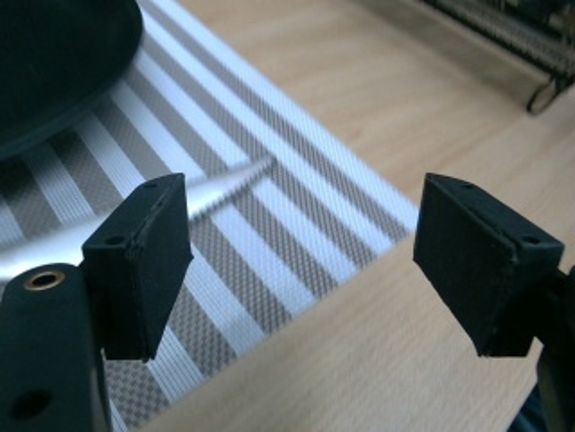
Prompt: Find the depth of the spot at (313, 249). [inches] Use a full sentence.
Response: In this image, the depth of the spot at (313, 249) is roughly 6.4in.

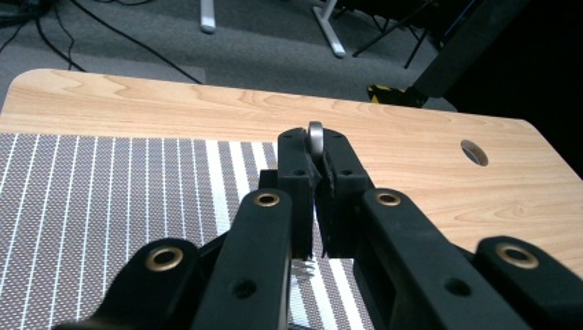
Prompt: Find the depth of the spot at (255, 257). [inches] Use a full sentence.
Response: In this image, the depth of the spot at (255, 257) is roughly 2.3in.

